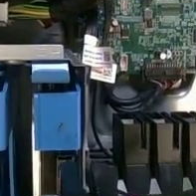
<question>What's the camera's distance to the spot at (154, 68) in centimetres?</question>
<answer>32.0 centimetres</answer>
<question>Range to the spot at (143, 25) in centimetres?</question>
<answer>31.4 centimetres</answer>
<question>Between the spot at (118, 135) and the spot at (38, 79), which is at greater depth?</question>
<answer>the spot at (118, 135)</answer>
<question>how far is it the spot at (46, 153) to the spot at (115, 12)
Use centimetres.</question>
<answer>16.0 centimetres</answer>
<question>From the camera's point of view, is the spot at (46, 153) or the spot at (119, 23) farther away?</question>
<answer>the spot at (119, 23)</answer>
<question>Let me know the depth of the spot at (115, 12). Use centimetres.</question>
<answer>30.9 centimetres</answer>
<question>Calculate the distance from the spot at (154, 68) to the spot at (119, 23). Use centimetres.</question>
<answer>4.5 centimetres</answer>
